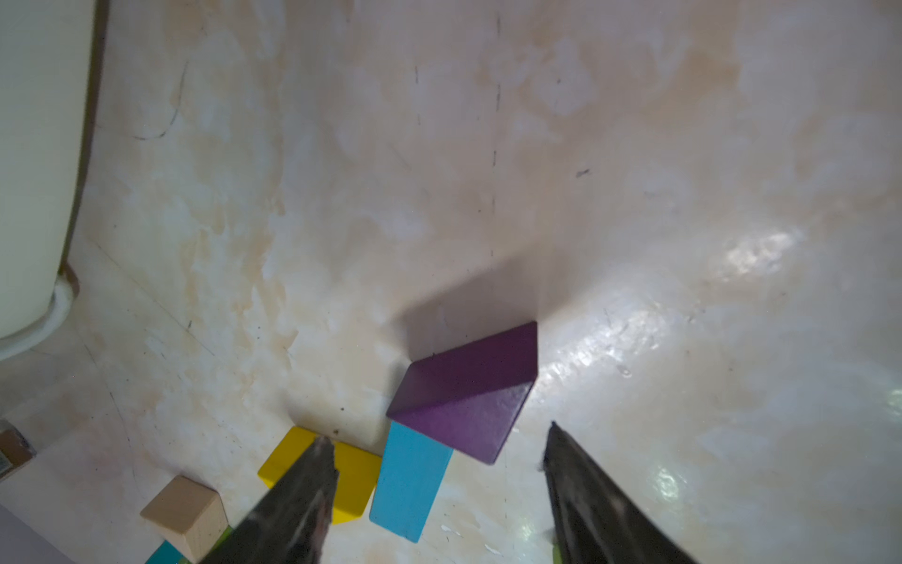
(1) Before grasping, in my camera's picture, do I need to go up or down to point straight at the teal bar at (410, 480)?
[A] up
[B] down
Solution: B
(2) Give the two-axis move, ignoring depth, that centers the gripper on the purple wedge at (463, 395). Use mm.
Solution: Right: 6 mm, up: 6 mm.
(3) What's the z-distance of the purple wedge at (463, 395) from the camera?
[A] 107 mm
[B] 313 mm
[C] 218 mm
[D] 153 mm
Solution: A
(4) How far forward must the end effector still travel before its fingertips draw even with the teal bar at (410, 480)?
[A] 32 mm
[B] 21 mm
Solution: A
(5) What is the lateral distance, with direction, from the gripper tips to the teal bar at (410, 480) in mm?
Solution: Left: 16 mm.
